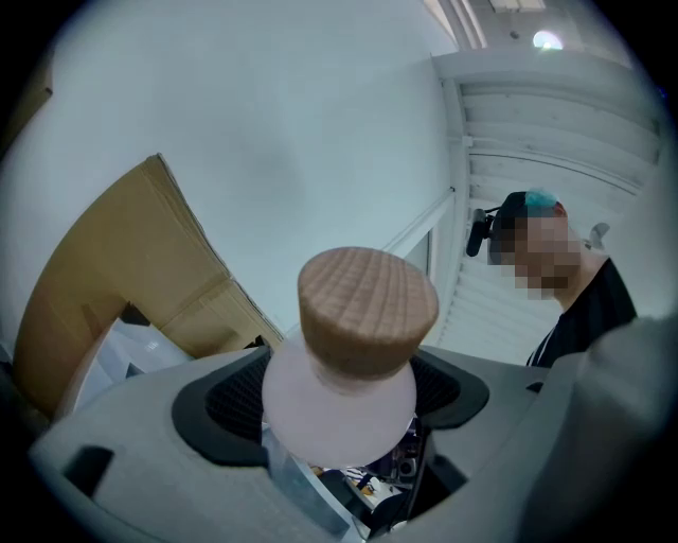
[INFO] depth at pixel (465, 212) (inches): 52.9
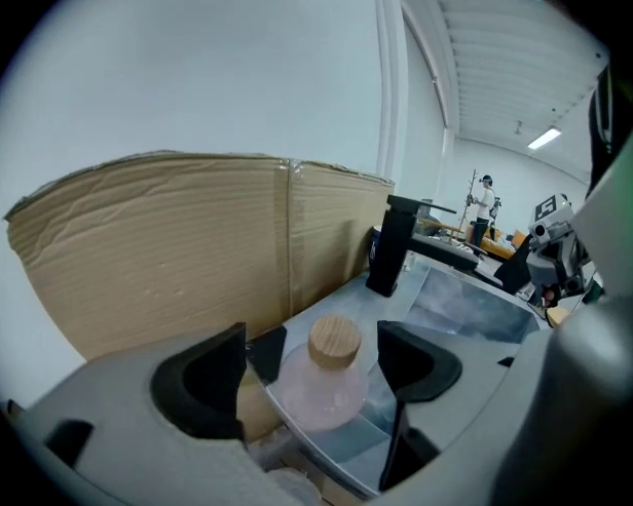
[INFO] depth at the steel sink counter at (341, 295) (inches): 10.5
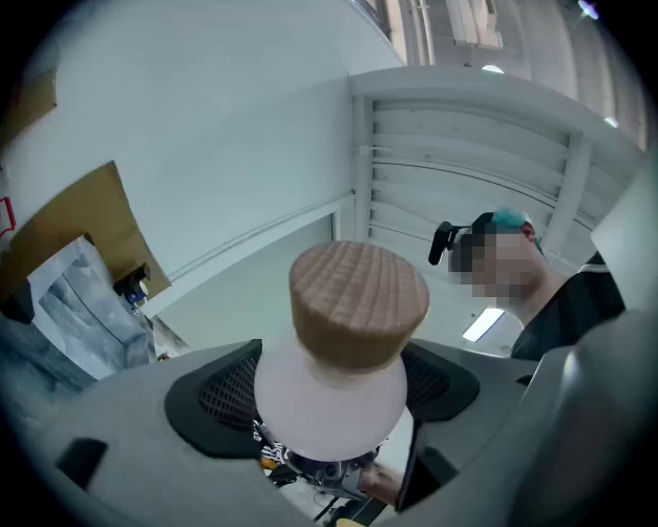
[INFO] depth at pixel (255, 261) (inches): 48.9
